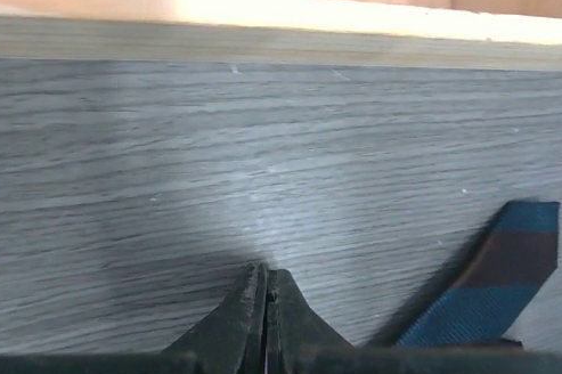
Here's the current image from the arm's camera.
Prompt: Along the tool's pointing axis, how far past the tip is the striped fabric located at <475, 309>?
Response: 0.012 meters

